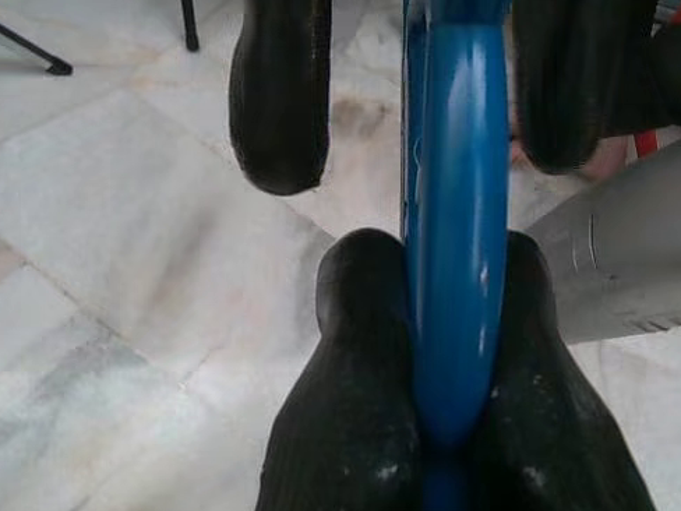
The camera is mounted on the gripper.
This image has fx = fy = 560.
### What depth would a depth sensor at the camera report for point 267,469, in mm? Number only.
62

### What depth would a depth sensor at the camera report for point 193,141, in mm? Number only.
959

### What depth would a depth sensor at the camera report for point 140,145, in mm? Number only.
949

### What depth would a depth sensor at the camera report for point 158,345, in mm? Number only.
819

### What depth would a depth sensor at the camera report for point 405,341, in mm? Number only.
67

